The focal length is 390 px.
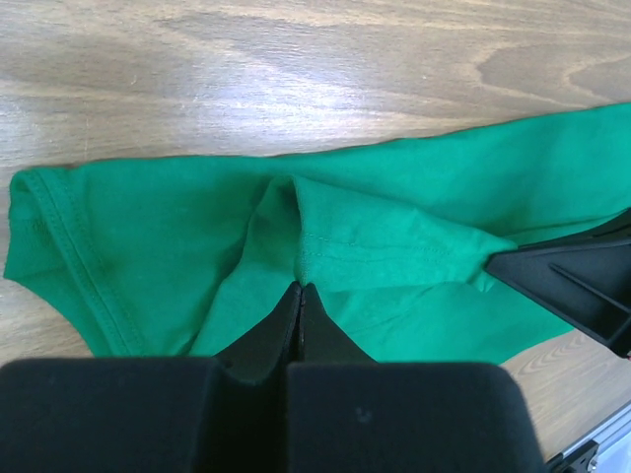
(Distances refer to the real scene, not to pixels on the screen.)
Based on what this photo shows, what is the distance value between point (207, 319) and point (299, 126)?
0.11 m

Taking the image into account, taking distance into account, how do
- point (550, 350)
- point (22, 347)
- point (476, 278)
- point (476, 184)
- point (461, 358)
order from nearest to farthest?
point (22, 347) < point (476, 278) < point (476, 184) < point (461, 358) < point (550, 350)

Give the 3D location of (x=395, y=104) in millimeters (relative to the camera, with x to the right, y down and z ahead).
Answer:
(44, -78, 219)

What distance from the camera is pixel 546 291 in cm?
23.7

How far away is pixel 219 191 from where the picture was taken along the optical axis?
17.6 cm

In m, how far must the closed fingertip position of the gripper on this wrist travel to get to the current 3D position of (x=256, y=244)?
0.05

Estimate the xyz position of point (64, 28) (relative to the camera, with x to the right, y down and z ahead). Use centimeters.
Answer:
(-9.0, -7.6, 13.6)

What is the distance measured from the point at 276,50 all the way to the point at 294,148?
0.149 feet

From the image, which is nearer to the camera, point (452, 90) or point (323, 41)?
point (323, 41)

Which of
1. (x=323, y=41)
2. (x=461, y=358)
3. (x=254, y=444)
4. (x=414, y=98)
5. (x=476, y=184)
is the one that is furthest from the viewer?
(x=461, y=358)

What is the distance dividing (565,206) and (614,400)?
1.477ft

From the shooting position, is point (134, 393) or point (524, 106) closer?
point (134, 393)

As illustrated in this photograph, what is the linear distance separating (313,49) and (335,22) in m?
0.02

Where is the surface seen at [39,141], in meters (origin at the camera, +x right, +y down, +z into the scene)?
(-0.103, -0.037, 0.142)

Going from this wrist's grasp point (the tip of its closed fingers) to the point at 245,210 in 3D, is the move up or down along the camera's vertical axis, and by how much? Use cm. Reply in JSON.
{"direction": "up", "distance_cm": 3.4}

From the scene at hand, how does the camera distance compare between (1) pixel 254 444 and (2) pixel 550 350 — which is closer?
(1) pixel 254 444

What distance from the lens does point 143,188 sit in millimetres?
158

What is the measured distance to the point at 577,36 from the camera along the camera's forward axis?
0.942ft

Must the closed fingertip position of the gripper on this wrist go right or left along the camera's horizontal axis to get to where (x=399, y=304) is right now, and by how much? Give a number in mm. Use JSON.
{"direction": "right", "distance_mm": 61}

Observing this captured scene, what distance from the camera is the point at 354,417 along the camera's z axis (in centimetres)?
3.0

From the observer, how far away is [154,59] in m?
0.15

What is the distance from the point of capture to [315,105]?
0.19 meters

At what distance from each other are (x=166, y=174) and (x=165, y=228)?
2.3cm

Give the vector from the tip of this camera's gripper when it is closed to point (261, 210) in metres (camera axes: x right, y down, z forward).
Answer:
(-0.021, -0.034, 0.038)

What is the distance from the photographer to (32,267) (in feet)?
0.47

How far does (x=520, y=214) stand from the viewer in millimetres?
303

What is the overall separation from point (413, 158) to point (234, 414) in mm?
205
